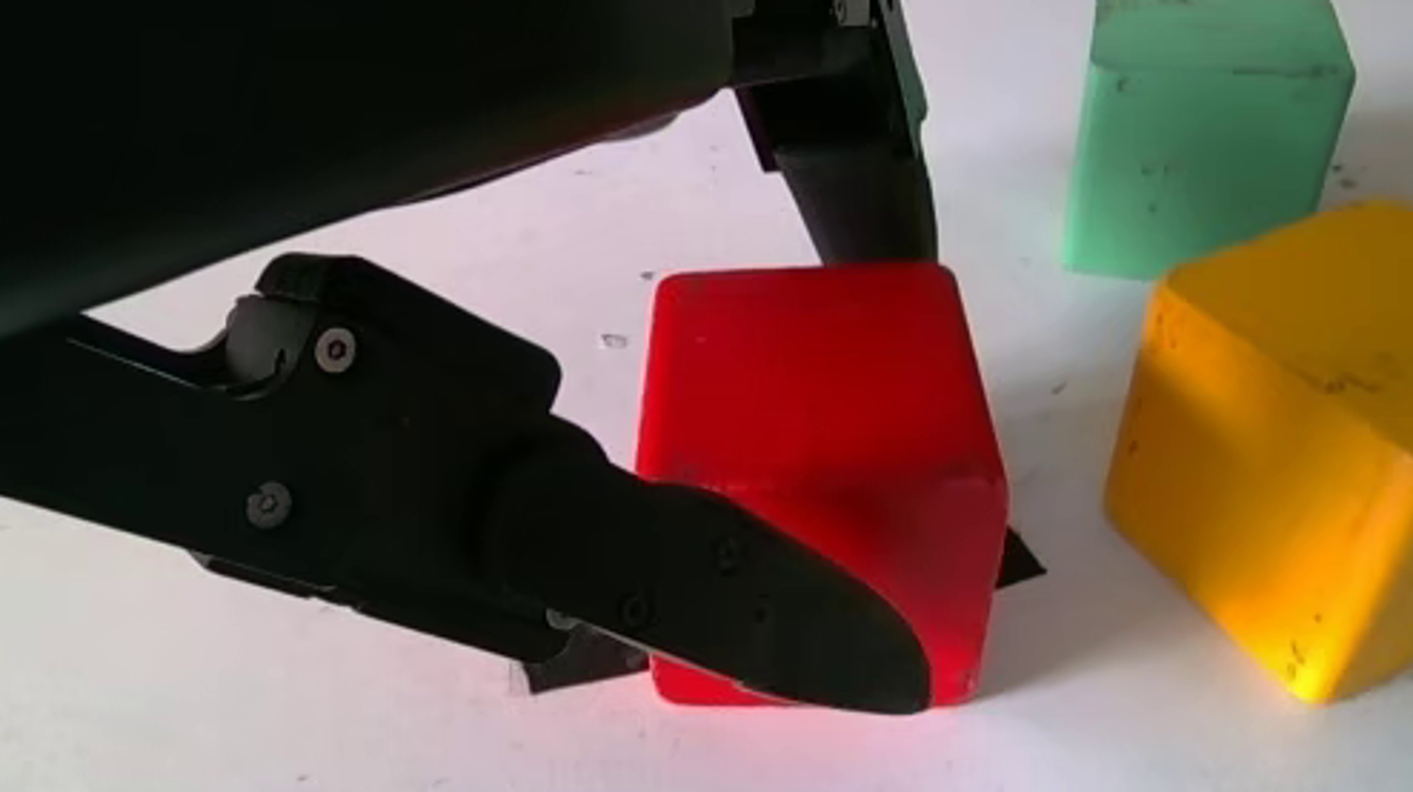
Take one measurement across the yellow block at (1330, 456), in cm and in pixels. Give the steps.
True size ≈ 6.7 cm
Opposite edges: (1330, 213), (1330, 699)
Apparent size = 699 − 213 = 486 px
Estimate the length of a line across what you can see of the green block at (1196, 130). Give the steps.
True size ≈ 4.4 cm
Opposite edges: (1083, 116), (1333, 149)
Apparent size = √((1333 − 1083)² + (149 − 116)²) = 252 px
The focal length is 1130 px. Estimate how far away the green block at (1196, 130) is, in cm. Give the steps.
Distance = focal length × true size / apparent size = 1130 × 4.4 / 252 = 19.7 cm
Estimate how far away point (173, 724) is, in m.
0.170
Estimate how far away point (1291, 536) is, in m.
0.146
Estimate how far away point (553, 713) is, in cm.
16.5
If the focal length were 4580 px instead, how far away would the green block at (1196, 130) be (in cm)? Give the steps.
Distance = focal length × true size / apparent size = 4580 × 4.4 / 252 = 80.0 cm
